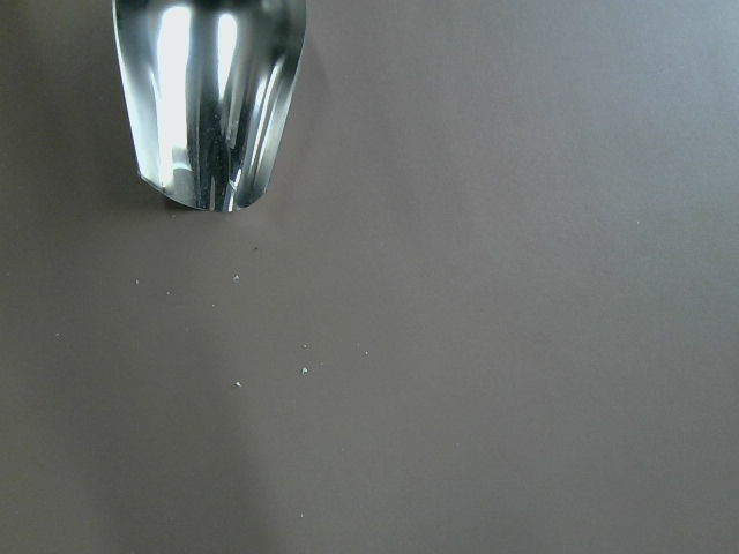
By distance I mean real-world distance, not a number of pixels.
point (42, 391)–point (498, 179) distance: 29 cm
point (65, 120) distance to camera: 30 cm
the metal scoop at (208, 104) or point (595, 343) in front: the metal scoop at (208, 104)
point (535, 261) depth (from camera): 32 cm
